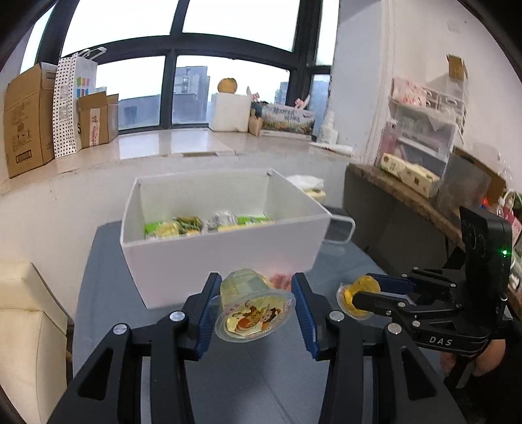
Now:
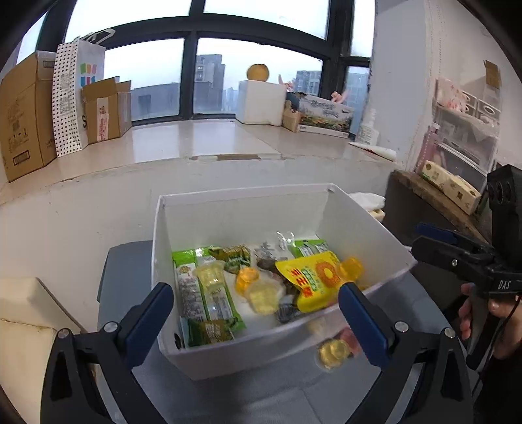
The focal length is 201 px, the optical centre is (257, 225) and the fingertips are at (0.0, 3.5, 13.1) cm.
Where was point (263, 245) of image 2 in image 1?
[214, 218]
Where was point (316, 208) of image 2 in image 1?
[260, 190]
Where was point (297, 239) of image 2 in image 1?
[245, 216]
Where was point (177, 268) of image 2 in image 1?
[148, 235]
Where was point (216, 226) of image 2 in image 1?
[178, 203]
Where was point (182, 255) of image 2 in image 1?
[152, 226]
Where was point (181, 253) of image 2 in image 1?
[152, 225]
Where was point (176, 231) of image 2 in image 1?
[148, 206]
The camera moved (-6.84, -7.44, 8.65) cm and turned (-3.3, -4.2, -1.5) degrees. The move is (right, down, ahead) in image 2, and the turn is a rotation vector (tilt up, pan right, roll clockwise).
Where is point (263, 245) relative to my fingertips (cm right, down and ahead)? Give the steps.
Match in image 1: (214, 218)
Lens distortion: small
With the camera's turn undone = (214, 218) rotated by (3.3, 4.2, 1.5) degrees = (229, 206)
Disparity in y = 206 − 245 = -39 px
Pixels from centre = 206 − 225 = -19 px
Depth = (focal length × move down − pixels from centre × move ahead) ÷ disparity = (201 × (-7.44) − (-19) × 8.65) ÷ (-39) = (-1495.44 − (-164.35)) ÷ (-39) = -1331.09 ÷ (-39) = 34.1 cm
Right of the camera = (x − centre x) × depth ÷ focal length = (263 − 257) × 34.1 ÷ 201 = 1.0 cm
Down from the camera = (y − centre y) × depth ÷ focal length = (245 − 225) × 34.1 ÷ 201 = 3.4 cm
From the fingertips = (right, down, depth) − fingertips = (1.0, 3.4, 34.1) − (0.0, 3.5, 13.1) = (1.0, -0.1, 21.0) cm
Between the fingers? no
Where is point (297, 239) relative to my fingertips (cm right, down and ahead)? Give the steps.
Match in image 1: (245, 216)
Lens distortion: small
With the camera's turn undone = (245, 216) rotated by (3.3, 4.2, 1.5) degrees = (260, 204)
Disparity in x = 260 − 297 = -37 px
Pixels from centre = 260 − 257 = 3 px
Depth = (focal length × move right − pixels from centre × move ahead) ÷ disparity = (201 × (-6.84) − 3 × 8.65) ÷ (-37) = (-1374.84 − 25.95) ÷ (-37) = -1400.79 ÷ (-37) = 37.9 cm
Right of the camera ≈ 7.7 cm
Down from the camera ≈ 2.7 cm
From the fingertips = (right, down, depth) − fingertips = (7.7, 2.7, 37.9) − (0.0, 3.5, 13.1) = (7.7, -0.8, 24.8) cm
Between the fingers? no
